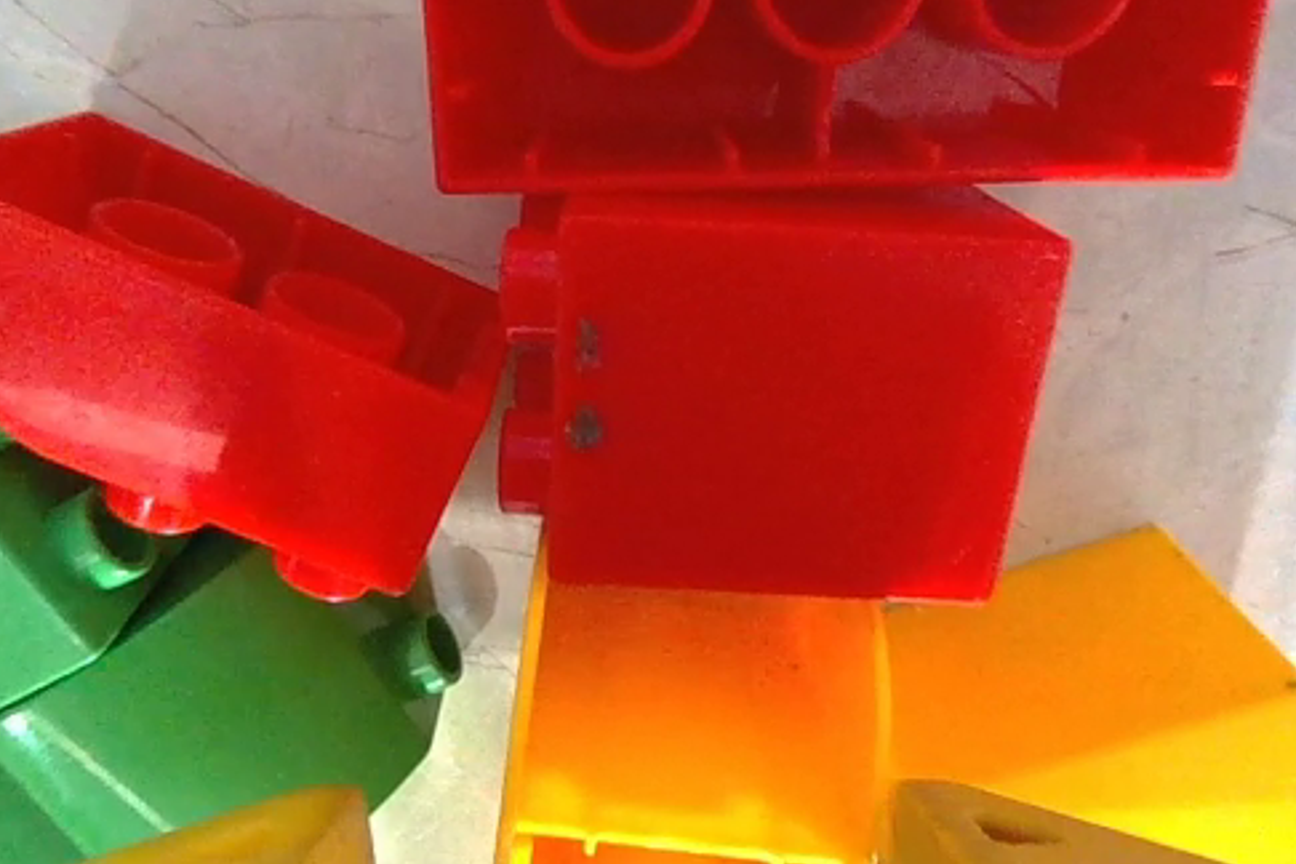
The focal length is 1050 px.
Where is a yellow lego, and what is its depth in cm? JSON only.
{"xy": [1108, 694], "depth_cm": 10.1}
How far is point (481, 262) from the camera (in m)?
0.110
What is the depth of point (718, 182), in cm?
7.9
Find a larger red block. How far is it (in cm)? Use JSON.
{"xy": [774, 396], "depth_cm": 8.1}
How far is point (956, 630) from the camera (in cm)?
11.6
